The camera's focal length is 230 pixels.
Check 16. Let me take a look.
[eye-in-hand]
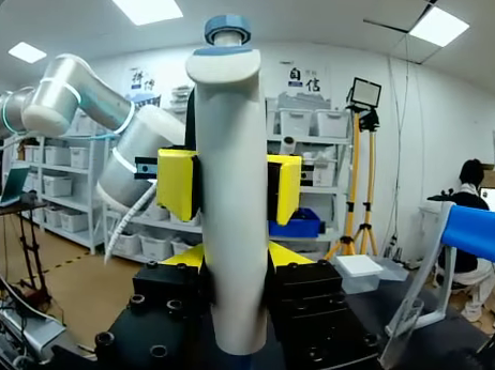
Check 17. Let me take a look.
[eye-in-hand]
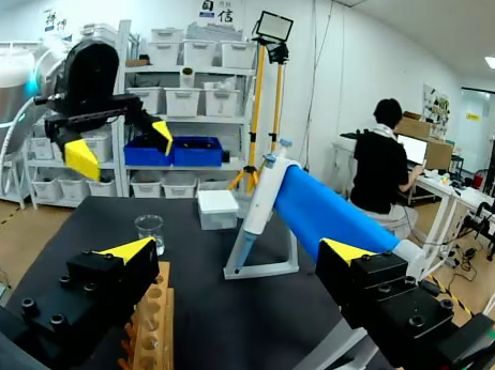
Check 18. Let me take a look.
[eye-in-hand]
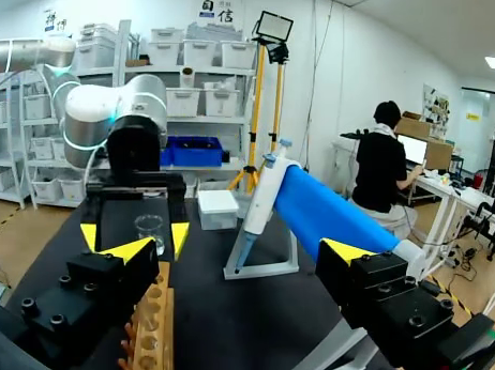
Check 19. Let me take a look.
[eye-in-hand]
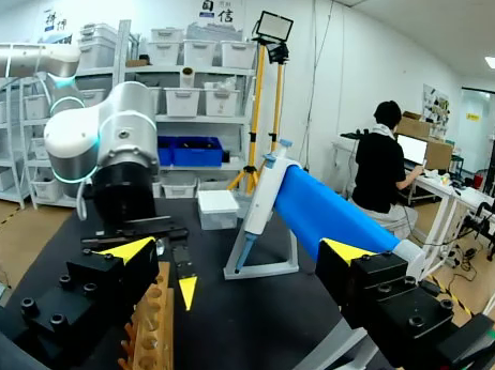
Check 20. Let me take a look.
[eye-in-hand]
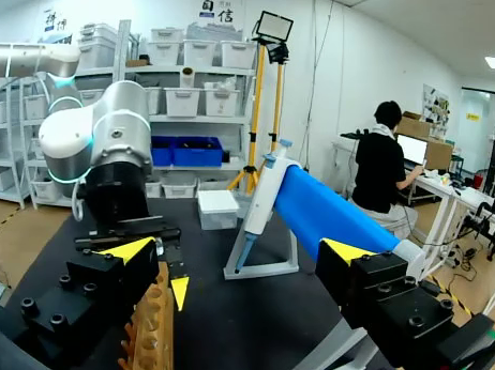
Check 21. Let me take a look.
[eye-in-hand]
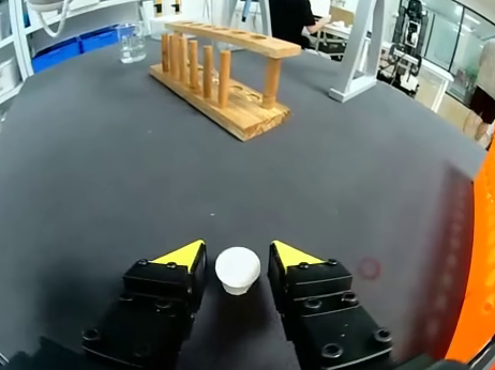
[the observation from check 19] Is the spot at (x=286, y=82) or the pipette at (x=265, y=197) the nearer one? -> pipette at (x=265, y=197)
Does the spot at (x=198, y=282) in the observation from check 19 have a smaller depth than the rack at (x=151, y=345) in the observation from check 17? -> Nope
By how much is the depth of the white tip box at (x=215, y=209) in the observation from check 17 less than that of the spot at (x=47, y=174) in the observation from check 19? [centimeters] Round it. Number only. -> 122
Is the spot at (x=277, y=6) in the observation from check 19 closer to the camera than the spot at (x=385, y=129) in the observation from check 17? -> Nope
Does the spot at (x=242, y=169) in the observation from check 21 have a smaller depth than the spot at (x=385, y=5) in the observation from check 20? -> Yep
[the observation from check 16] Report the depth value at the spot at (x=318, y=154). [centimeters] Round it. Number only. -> 168
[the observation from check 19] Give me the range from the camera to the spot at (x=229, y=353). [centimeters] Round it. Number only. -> 28
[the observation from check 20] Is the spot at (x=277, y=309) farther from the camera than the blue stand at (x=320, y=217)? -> Yep
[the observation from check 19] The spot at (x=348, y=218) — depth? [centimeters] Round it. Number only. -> 19
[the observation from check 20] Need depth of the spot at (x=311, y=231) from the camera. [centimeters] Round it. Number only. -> 23
